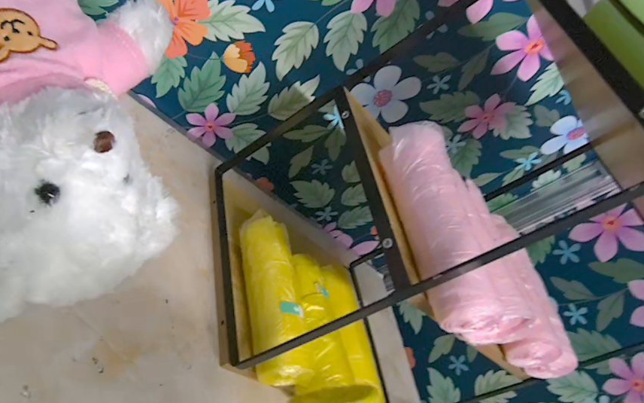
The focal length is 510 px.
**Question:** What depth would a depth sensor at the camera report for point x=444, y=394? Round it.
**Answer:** about 86 centimeters

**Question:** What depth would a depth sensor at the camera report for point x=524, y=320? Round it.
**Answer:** about 43 centimeters

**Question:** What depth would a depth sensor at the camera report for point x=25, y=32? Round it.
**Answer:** about 27 centimeters

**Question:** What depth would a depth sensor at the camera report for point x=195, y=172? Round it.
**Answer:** about 53 centimeters

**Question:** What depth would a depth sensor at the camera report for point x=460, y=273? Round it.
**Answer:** about 37 centimeters

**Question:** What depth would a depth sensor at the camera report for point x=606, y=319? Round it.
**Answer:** about 78 centimeters

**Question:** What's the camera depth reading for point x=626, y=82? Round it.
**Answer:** about 35 centimeters

